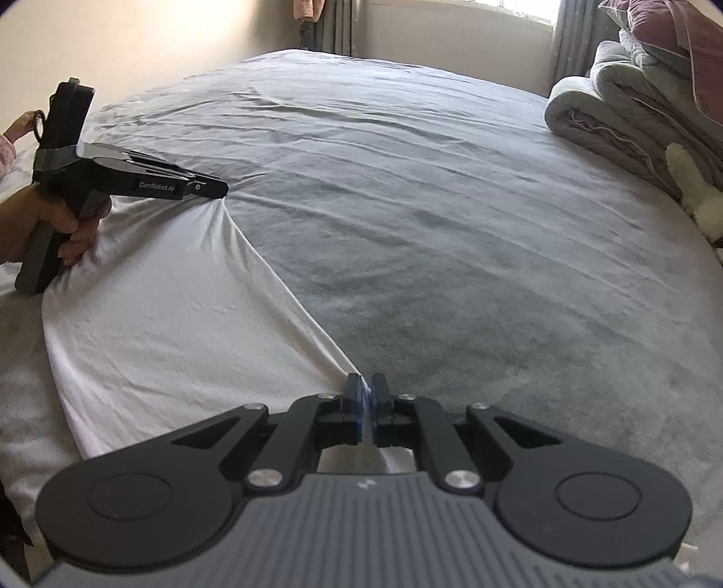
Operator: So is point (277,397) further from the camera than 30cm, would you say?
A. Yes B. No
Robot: B. No
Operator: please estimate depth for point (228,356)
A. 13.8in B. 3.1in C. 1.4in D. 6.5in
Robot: D. 6.5in
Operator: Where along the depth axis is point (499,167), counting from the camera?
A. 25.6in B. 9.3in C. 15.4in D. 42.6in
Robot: C. 15.4in
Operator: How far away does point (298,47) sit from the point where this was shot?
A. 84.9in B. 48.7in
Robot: A. 84.9in
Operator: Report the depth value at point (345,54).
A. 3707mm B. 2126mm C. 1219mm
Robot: B. 2126mm
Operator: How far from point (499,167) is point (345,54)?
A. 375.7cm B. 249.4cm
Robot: B. 249.4cm
